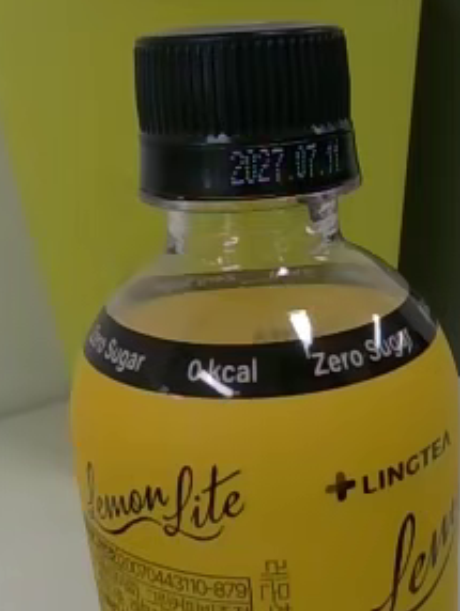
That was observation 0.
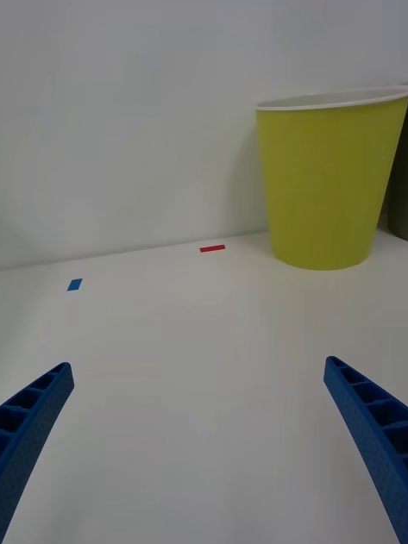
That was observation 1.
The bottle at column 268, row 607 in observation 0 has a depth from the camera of 11.4 centimetres.
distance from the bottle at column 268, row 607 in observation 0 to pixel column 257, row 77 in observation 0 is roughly 7.1 centimetres
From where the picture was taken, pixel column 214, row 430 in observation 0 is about 10.8 centimetres away.
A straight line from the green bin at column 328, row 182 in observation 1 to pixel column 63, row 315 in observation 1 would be 41.5 centimetres long.
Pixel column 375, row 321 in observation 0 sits 11.5 centimetres from the camera.
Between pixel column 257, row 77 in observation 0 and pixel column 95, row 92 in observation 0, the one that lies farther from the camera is pixel column 95, row 92 in observation 0.
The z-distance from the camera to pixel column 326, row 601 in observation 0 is 11.4 centimetres.
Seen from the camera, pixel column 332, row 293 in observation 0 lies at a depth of 11.6 centimetres.
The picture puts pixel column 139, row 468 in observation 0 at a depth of 11.3 centimetres.
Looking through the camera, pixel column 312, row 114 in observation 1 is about 39.6 centimetres away.
